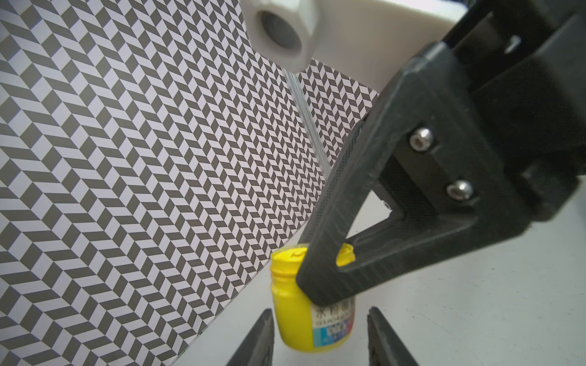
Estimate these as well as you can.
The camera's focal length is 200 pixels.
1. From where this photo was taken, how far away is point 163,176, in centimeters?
45.9 centimeters, roughly.
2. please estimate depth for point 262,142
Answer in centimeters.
Maybe 65.7 centimeters.
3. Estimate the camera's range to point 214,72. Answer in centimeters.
Close to 55.1 centimeters.
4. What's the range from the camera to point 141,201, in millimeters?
Somewhere near 430 millimeters.
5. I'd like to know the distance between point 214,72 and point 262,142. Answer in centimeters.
approx 21.2 centimeters
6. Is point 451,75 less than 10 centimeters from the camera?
yes
